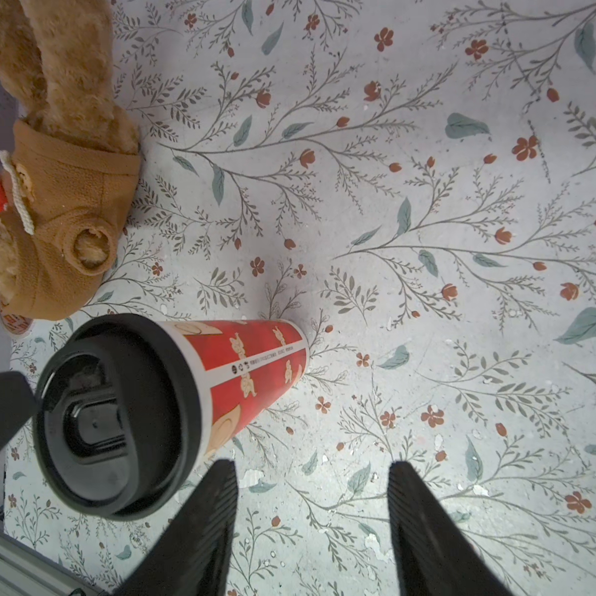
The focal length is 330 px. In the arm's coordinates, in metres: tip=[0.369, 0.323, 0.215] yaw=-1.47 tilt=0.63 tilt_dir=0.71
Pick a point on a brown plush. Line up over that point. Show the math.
Brown plush: at (44, 42)
Spot straight below the gripper: (405, 367)
Offset right in the image ≈ -0.266 m
Offset up in the image ≈ 0.246 m
Image right, in the arm's axes = (cos(yaw), sin(yaw)) = (cos(-1.47), sin(-1.47)) = (0.101, -0.995)
Image up, in the arm's axes = (-sin(yaw), cos(yaw)) = (0.995, 0.101)
Move = offset right × image right + offset up × image up = -0.266 × (0.101, -0.995) + 0.246 × (0.995, 0.101) = (0.218, 0.290) m
Target = tip + move = (0.369, 0.323) + (0.218, 0.290) = (0.587, 0.613) m
Length of the move = √(0.218² + 0.290²) = 0.363 m
Lined up already (within 0.02 m)? 0.363 ≥ 0.02, so no
